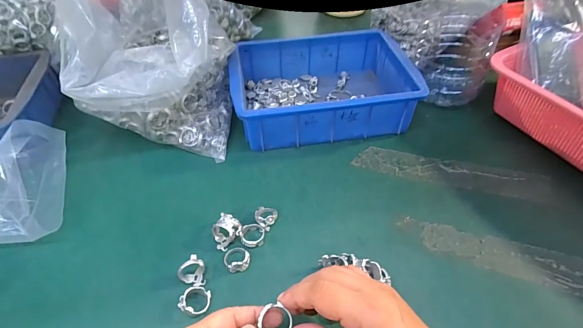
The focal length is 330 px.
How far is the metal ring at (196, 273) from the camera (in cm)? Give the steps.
Edges: (193, 254), (193, 285)
Physical size ≈ 3.0 cm
Apparent size = 285 - 254 = 31 px
Depth = focal length · physical size / apparent size = 330 · 3.0 / 31 = 31.9 cm
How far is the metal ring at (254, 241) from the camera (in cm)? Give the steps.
Edges: (239, 235), (265, 235)
Physical size ≈ 2.7 cm
Apparent size = 265 - 239 = 26 px
Depth = focal length · physical size / apparent size = 330 · 2.7 / 26 = 34.3 cm
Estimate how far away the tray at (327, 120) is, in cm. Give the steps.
Edges: (231, 99), (422, 75)
Physical size ≈ 27.7 cm
Apparent size = √((422 - 231)² + (99 - 75)²) = 193 px
Depth = focal length · physical size / apparent size = 330 · 27.7 / 193 = 47.4 cm
